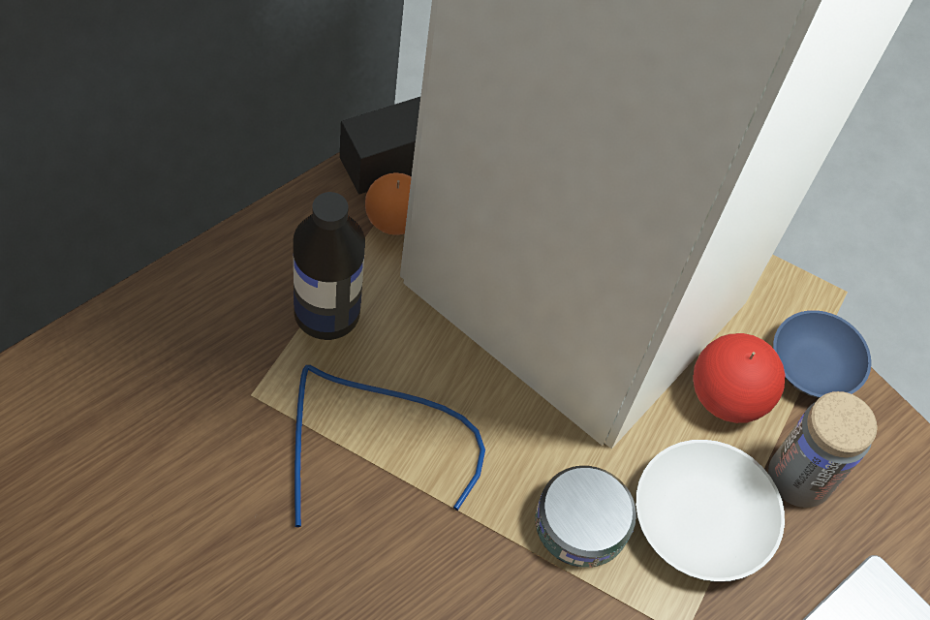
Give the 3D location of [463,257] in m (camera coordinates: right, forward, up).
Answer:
(-0.001, 1.210, 0.047)

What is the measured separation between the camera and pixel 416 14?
2512 millimetres

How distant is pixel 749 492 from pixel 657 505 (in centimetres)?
8.6

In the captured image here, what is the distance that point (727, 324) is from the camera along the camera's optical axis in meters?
1.342

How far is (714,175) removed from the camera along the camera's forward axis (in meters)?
0.903

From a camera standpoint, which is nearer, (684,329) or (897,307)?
(684,329)

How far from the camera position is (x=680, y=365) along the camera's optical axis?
1.268 metres

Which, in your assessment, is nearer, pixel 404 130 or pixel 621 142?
pixel 621 142

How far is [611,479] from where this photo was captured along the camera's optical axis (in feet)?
3.962

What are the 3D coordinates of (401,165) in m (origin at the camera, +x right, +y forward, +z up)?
(-0.063, 1.363, 0.144)

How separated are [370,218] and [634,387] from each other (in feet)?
1.074

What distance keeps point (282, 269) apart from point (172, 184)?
393 millimetres

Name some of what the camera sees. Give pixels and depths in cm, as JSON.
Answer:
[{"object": "can", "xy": [585, 516], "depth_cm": 118.7}, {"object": "jar", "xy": [822, 449], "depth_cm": 115.8}]

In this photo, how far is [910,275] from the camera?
2331 mm

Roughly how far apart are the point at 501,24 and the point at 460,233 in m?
0.269

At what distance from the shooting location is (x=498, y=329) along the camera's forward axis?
49.38 inches

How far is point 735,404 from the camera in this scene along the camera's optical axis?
1234 mm

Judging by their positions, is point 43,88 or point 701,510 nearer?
point 701,510
